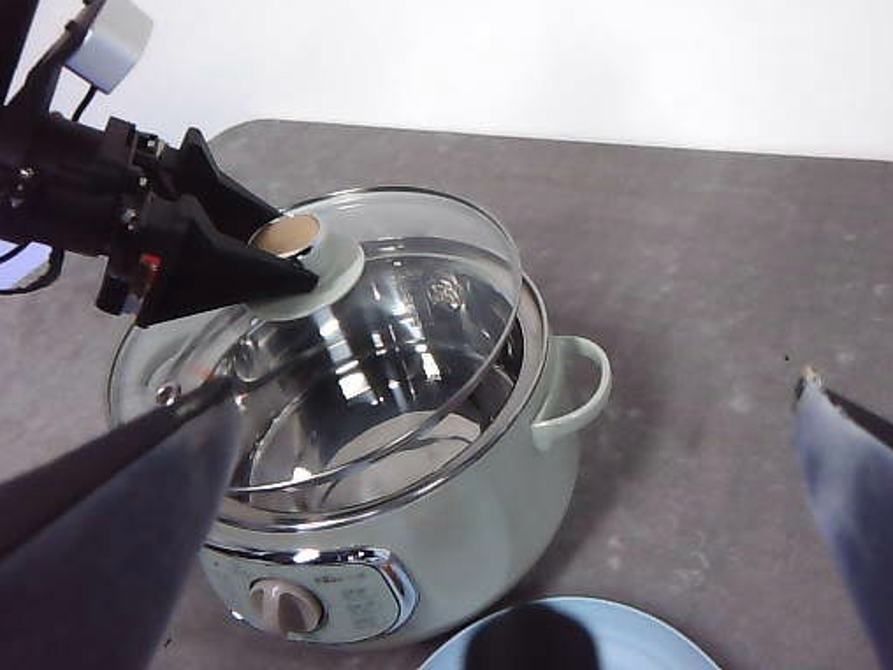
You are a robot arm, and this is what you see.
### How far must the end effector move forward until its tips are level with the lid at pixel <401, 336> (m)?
About 0.386 m

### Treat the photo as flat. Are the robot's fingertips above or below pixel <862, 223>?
Below

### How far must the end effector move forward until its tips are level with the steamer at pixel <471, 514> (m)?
About 0.217 m

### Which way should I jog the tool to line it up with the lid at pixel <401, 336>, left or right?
Left

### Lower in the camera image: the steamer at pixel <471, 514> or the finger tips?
The steamer at pixel <471, 514>

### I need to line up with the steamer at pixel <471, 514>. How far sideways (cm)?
Left: 2.3 cm

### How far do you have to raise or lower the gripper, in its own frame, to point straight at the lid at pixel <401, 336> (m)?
Down: 0.192 m

